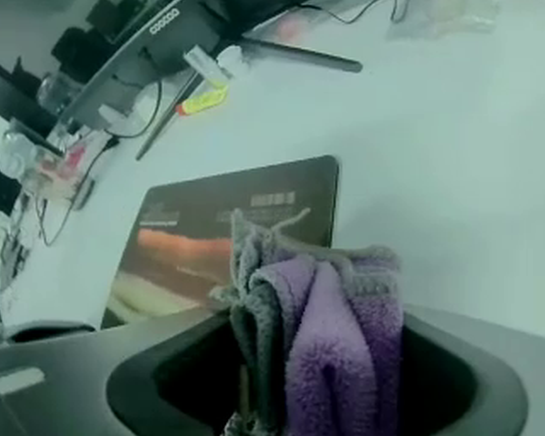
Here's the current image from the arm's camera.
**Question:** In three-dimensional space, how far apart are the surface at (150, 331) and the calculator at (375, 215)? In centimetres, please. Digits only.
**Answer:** no calculator visible

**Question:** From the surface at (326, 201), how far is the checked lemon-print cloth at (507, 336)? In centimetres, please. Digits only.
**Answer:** not in view

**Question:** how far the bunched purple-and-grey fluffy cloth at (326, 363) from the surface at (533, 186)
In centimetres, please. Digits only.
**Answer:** 12.3

